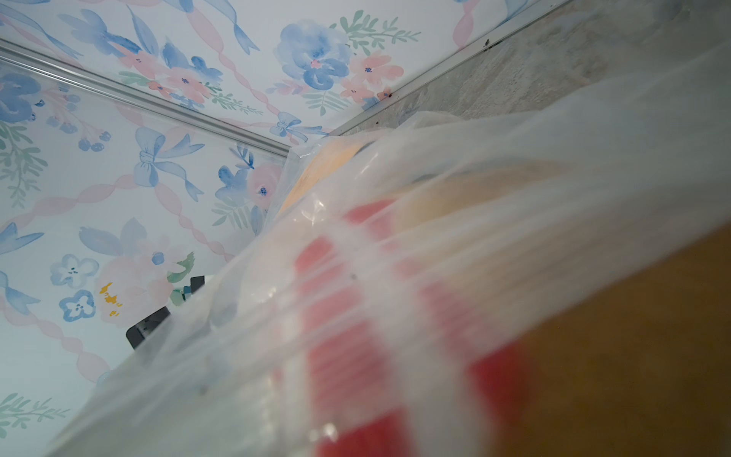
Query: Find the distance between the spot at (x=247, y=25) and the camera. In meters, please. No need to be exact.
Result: roughly 0.42 meters
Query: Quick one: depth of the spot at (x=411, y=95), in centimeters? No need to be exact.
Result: roughly 47 centimeters
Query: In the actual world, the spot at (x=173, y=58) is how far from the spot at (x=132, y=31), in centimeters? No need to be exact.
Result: roughly 7 centimeters
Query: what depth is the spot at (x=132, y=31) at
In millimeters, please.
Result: roughly 463 millimeters
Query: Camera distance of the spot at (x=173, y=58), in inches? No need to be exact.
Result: roughly 20 inches
